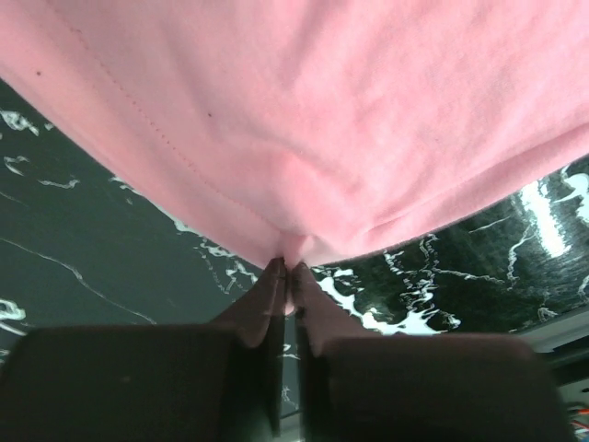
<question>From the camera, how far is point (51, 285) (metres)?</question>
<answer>About 0.160 m</answer>
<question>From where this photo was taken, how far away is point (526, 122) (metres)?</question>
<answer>About 0.112 m</answer>
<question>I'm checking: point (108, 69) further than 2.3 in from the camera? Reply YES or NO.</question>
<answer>YES</answer>
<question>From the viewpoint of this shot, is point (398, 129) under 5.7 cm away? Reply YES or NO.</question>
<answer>NO</answer>
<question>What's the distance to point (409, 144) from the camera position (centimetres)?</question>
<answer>About 11.6 cm</answer>
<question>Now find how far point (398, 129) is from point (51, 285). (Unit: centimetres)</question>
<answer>About 16.1 cm</answer>
